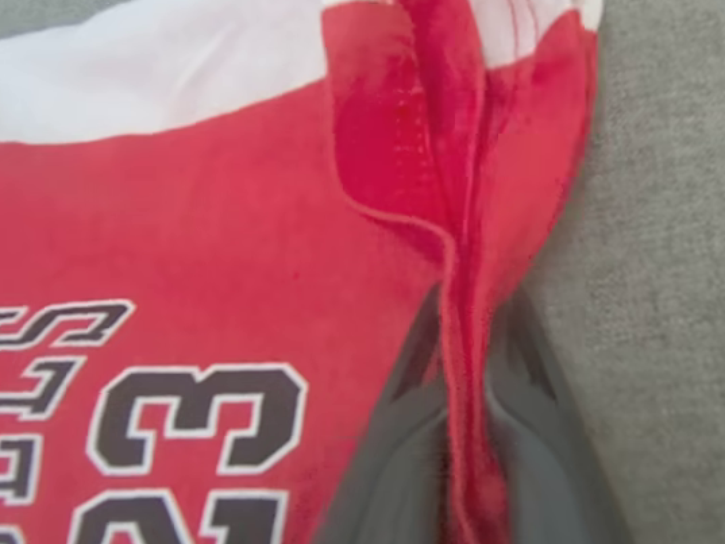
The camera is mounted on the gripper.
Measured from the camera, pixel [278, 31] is 13.5 cm away.
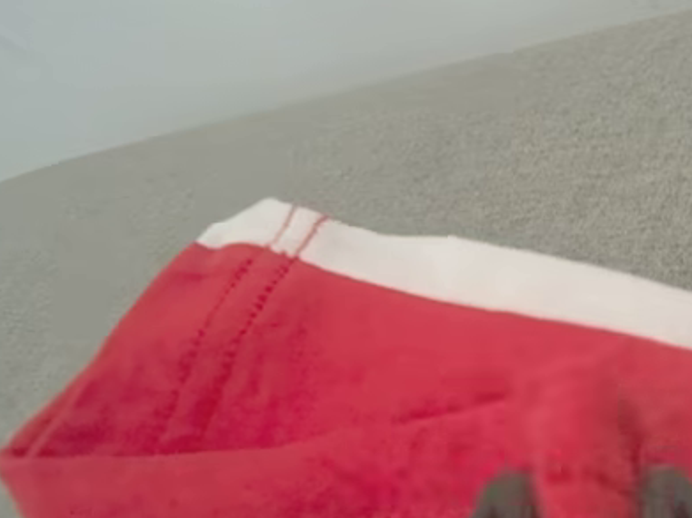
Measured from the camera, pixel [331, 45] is 58.4 cm away.
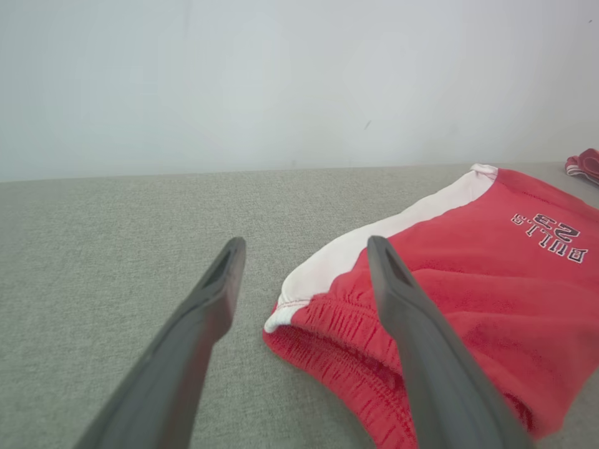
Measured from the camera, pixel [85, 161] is 43.9 cm away.
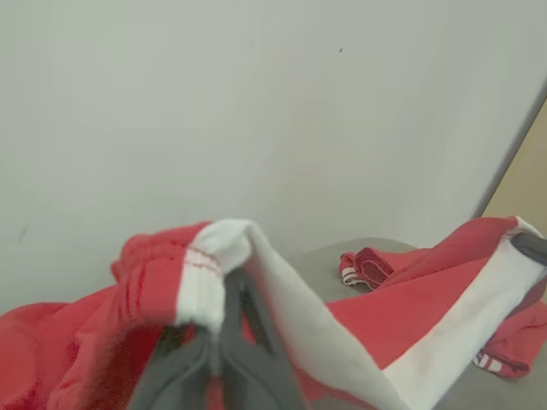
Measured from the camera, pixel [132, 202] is 50.7 cm away.
